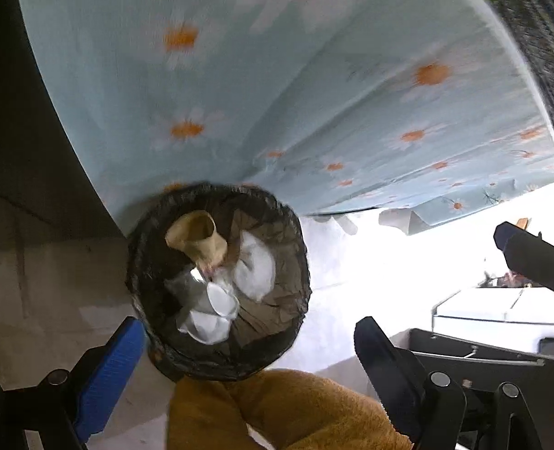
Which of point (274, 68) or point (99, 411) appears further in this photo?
point (274, 68)

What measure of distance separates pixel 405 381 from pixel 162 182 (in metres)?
0.27

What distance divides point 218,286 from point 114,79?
0.32 m

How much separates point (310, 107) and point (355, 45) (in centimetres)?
6.4

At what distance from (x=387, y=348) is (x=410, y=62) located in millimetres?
133

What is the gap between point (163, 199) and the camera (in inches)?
12.27

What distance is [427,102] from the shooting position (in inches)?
6.23

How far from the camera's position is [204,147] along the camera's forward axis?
0.692 ft

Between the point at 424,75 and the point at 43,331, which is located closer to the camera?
the point at 424,75

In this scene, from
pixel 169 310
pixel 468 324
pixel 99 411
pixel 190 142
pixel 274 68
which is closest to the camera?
pixel 99 411

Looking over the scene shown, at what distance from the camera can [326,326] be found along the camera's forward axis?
1.04 m

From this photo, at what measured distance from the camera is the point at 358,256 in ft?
3.80

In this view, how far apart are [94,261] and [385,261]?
46.08 inches

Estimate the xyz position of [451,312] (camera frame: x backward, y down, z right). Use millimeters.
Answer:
(-1274, 453, 966)

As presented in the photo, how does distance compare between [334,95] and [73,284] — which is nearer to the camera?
[334,95]

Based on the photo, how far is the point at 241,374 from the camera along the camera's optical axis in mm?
319

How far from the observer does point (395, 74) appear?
128 mm

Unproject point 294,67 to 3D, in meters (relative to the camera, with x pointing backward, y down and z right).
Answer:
(-0.120, -0.076, 0.010)

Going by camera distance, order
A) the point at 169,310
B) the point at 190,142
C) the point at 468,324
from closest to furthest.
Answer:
the point at 190,142
the point at 169,310
the point at 468,324

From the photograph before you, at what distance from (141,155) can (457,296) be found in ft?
5.97

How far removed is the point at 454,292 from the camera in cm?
151.7

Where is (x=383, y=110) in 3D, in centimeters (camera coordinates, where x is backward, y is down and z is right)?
(-17.3, -7.9, 7.4)

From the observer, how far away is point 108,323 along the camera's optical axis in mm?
678
